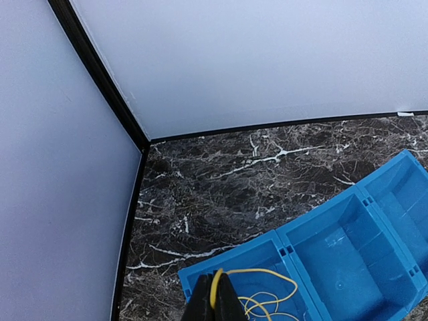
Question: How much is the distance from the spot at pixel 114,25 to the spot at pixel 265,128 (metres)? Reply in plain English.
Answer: The distance of the spot at pixel 114,25 from the spot at pixel 265,128 is about 0.449 m.

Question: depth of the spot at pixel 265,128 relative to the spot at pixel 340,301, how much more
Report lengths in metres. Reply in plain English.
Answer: The distance from the camera to the spot at pixel 265,128 exceeds that to the spot at pixel 340,301 by 0.300 m.

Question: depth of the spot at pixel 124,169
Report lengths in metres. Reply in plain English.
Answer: The spot at pixel 124,169 has a depth from the camera of 0.583 m.

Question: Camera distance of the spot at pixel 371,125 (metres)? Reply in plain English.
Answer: Seen from the camera, the spot at pixel 371,125 lies at a depth of 0.501 m.

